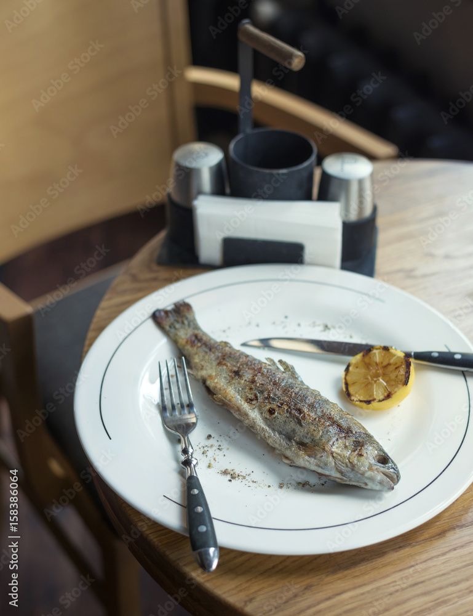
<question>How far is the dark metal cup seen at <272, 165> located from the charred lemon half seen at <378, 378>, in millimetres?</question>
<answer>281 mm</answer>
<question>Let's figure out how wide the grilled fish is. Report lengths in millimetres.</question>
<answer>53 mm</answer>
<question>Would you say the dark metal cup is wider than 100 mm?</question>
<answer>No</answer>
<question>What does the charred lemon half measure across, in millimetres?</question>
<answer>59 mm</answer>
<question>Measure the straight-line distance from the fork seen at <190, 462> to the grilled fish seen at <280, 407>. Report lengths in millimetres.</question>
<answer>83 mm</answer>
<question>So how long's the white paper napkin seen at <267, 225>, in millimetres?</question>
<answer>139 mm</answer>
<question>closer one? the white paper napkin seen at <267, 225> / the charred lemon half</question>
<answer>The charred lemon half</answer>
